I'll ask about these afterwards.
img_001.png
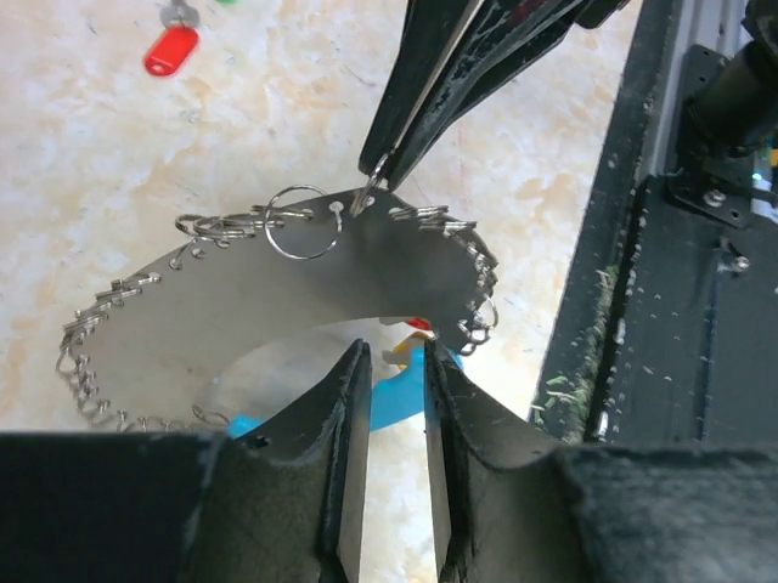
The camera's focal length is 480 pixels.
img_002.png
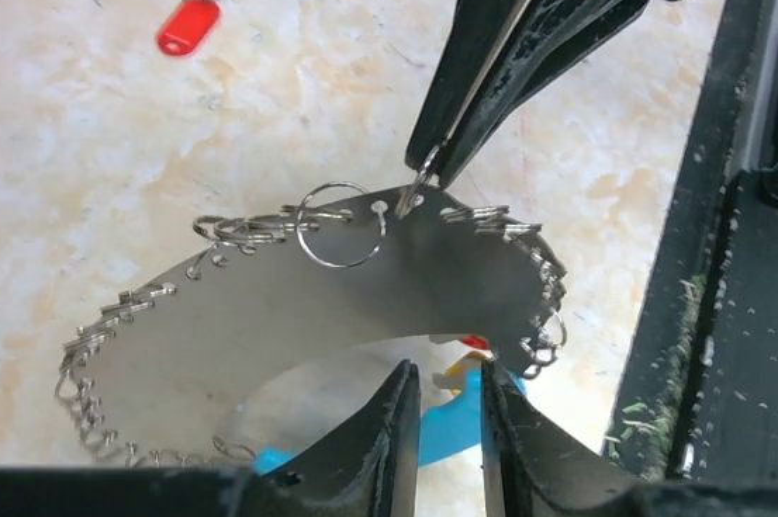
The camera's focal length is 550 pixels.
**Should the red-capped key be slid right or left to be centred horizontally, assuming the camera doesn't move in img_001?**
Right

